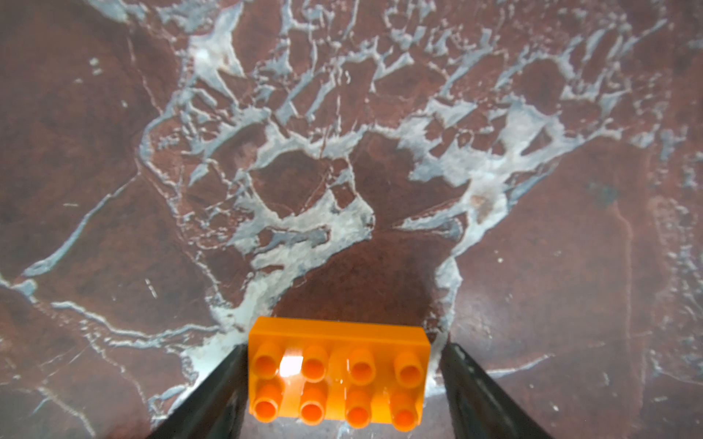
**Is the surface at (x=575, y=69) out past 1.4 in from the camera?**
Yes

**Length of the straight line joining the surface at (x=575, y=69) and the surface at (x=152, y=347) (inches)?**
About 7 in, straight-line.

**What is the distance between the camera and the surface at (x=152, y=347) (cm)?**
Its depth is about 10 cm.

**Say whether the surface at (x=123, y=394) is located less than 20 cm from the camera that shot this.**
Yes

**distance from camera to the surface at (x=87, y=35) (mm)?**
Depth: 79 mm.

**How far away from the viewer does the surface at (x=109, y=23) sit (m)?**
Maybe 0.08 m.

